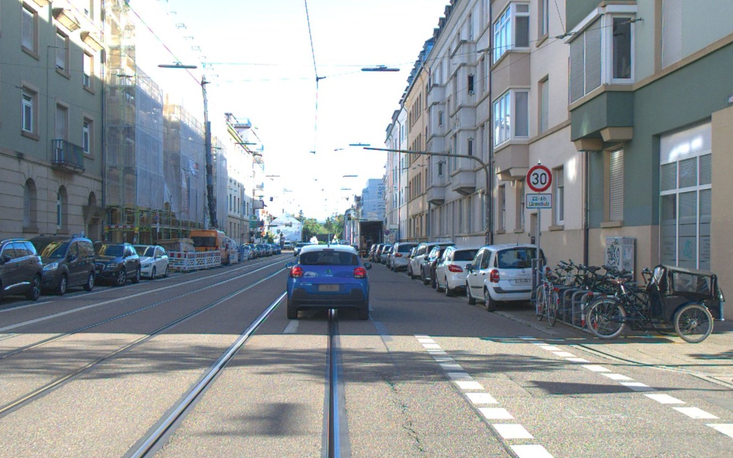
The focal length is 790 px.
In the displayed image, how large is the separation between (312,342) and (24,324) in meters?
6.26

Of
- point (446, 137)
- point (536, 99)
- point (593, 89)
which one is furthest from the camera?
point (446, 137)

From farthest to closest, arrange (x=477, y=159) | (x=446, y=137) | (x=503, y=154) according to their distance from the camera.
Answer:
(x=446, y=137), (x=477, y=159), (x=503, y=154)

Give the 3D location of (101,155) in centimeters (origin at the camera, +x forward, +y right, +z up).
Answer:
(4171, -1405, 373)

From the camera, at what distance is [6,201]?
2935 centimetres

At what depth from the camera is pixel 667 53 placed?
1907 centimetres

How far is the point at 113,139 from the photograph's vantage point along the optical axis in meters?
44.8

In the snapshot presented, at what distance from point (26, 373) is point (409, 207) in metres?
70.2

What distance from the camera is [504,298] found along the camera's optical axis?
1956 centimetres

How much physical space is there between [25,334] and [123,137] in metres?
30.5

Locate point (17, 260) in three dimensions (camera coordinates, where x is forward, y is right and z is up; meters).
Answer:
(20.85, -9.27, -0.80)

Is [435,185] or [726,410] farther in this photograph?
[435,185]

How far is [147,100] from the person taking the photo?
1738 inches

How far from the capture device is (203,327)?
13964 millimetres

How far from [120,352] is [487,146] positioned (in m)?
30.7

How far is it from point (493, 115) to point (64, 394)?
28276mm

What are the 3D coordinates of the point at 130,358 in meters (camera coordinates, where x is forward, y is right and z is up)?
(10.28, -3.09, -1.62)

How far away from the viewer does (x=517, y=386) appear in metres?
8.39

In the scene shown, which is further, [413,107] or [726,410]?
[413,107]

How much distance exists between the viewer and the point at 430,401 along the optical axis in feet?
25.2

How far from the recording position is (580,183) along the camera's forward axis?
24973 mm

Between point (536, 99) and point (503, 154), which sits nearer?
point (536, 99)

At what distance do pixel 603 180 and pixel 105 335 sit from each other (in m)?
15.3
